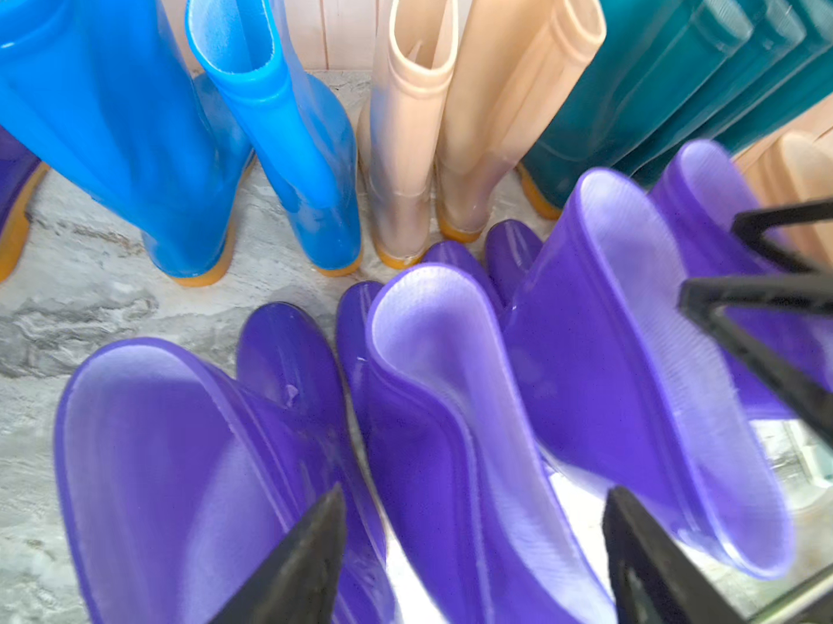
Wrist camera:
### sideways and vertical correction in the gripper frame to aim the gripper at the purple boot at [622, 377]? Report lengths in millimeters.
66 mm right and 27 mm down

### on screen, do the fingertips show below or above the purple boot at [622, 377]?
below

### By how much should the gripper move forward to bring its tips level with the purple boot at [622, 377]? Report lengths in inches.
3.0 in

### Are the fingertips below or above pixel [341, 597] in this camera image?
above

